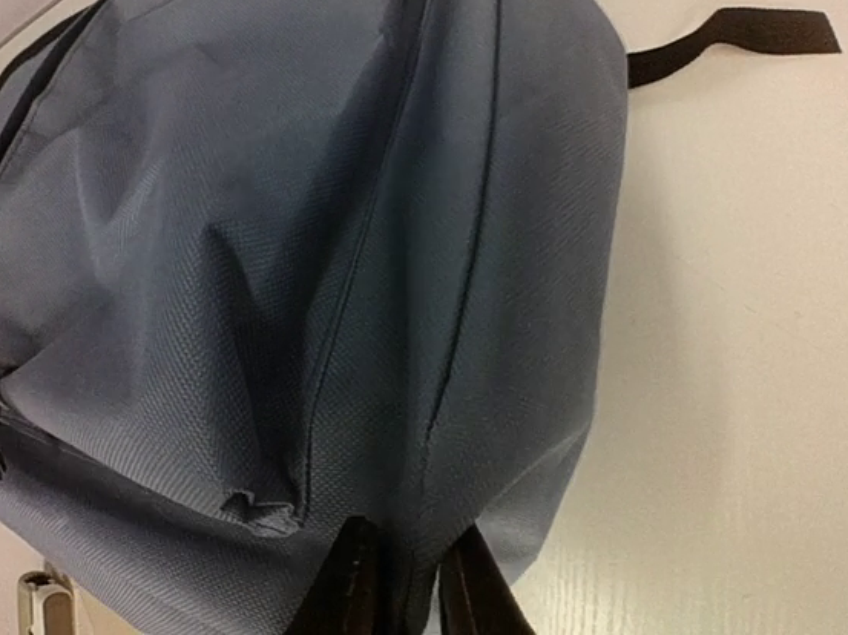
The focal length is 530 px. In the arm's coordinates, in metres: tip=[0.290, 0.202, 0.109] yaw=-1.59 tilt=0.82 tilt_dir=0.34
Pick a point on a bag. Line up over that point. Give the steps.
Bag: at (223, 390)
Where the gripper would land: (426, 532)
Gap right in the image ~ -0.054 m
Gap up in the image ~ 0.028 m
Image right, in the arm's axes = (cos(yaw), sin(yaw)) = (cos(-1.59), sin(-1.59)) = (-0.019, -1.000)
Image up, in the arm's axes = (-sin(yaw), cos(yaw)) = (1.000, -0.019)
Move = gap right * image right + gap up * image up = -0.054 * (-0.019, -1.000) + 0.028 * (1.000, -0.019) = (0.029, 0.053) m
New position = tip + move = (0.290, 0.202) + (0.029, 0.053) = (0.319, 0.255) m
Length of the move = sqrt(0.029**2 + 0.053**2) = 0.060 m
Lined up already (within 0.02 m)? 0.060 >= 0.02, so no
